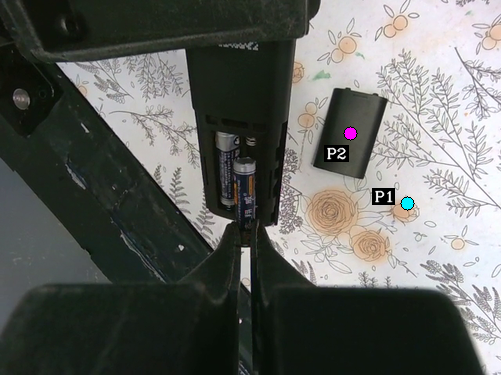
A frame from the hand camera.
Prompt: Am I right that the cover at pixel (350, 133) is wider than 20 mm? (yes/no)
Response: yes

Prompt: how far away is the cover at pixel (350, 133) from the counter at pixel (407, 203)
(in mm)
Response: around 71 mm

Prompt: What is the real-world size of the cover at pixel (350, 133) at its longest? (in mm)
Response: around 61 mm

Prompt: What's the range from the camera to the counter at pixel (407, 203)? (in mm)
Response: around 237 mm

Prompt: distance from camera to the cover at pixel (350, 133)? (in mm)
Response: around 229 mm

